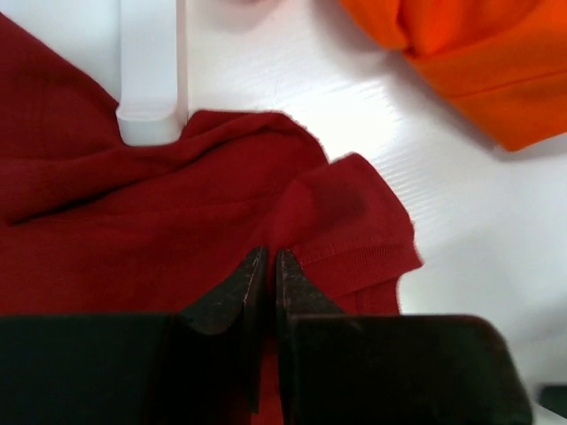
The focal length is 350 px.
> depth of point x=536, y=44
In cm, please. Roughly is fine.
15 centimeters
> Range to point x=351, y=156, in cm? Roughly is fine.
17 centimeters
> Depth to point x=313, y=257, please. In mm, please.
146 millimeters
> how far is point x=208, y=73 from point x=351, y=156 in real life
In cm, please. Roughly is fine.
9 centimeters
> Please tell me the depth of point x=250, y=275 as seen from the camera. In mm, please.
108 millimeters
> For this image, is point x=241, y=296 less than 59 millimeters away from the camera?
no
